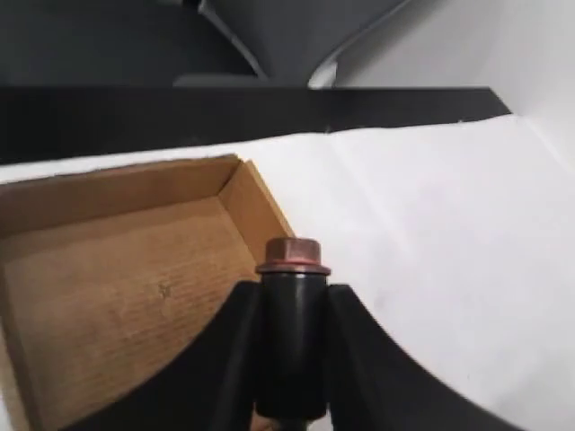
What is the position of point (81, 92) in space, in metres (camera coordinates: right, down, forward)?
(-0.147, -0.074, 0.319)

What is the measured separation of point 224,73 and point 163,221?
67.5 cm

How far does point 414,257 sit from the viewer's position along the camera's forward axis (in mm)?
369

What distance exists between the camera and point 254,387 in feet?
0.349

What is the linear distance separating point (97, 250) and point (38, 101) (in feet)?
0.398

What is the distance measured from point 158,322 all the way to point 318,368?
161 mm

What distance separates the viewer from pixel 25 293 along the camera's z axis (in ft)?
0.729

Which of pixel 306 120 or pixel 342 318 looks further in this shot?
pixel 306 120

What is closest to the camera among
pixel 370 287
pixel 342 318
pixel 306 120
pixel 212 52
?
pixel 342 318

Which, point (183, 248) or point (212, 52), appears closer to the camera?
point (183, 248)

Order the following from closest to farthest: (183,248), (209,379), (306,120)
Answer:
(209,379) < (183,248) < (306,120)

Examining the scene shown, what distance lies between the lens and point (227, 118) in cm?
37.1

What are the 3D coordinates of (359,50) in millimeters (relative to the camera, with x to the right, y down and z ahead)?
(137, -278, 849)

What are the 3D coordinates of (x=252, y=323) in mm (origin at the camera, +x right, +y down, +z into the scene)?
(-8, 27, 95)

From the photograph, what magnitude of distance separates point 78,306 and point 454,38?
0.674m

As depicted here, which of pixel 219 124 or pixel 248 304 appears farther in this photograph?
pixel 219 124

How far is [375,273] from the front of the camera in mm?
339

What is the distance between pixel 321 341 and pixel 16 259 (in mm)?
192

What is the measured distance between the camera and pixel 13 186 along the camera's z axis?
0.215m

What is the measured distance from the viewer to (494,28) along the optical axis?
0.653m

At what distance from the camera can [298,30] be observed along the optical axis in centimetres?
74.3

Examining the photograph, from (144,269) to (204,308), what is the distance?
1.62 inches

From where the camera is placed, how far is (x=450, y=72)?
2.353 ft
